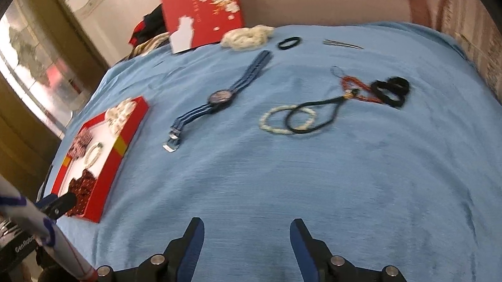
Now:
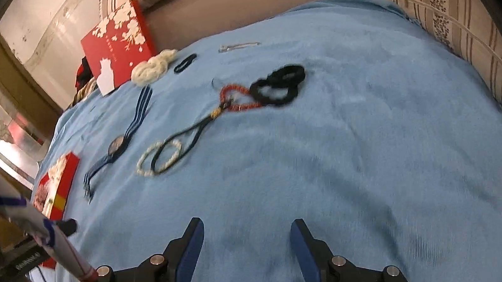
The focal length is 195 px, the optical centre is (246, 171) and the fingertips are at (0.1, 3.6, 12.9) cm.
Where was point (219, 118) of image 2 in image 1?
[348, 101]
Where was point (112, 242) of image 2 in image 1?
[230, 194]
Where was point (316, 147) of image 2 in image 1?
[431, 145]
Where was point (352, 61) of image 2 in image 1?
[438, 88]
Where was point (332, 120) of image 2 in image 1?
[433, 129]
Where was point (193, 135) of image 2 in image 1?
[330, 108]
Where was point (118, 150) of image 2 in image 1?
[223, 103]
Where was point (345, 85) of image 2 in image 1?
[436, 106]
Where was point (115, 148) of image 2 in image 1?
[218, 100]
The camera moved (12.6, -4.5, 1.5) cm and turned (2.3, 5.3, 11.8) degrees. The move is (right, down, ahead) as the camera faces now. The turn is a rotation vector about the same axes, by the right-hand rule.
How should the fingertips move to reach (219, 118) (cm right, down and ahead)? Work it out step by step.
Same point in image 1: (348, 101)
Lens distortion: too large to triangulate
Depth by eye ≈ 21.9 cm
Right of the camera ≈ -3.1 cm
Down from the camera ≈ -6.2 cm
From the fingertips = (right, down, depth) - fingertips = (-3.1, -6.2, 21.9) - (0.1, 3.6, 12.9) = (-3.2, -9.8, 9.0) cm
Between the fingers? no
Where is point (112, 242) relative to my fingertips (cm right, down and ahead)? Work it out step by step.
Same point in image 1: (230, 194)
Lens distortion: too large to triangulate
Depth by eye ≈ 17.5 cm
Right of the camera ≈ -15.6 cm
Down from the camera ≈ 8.3 cm
From the fingertips = (right, down, depth) - fingertips = (-15.6, 8.3, 17.5) - (0.1, 3.6, 12.9) = (-15.7, 4.7, 4.6) cm
Between the fingers? no
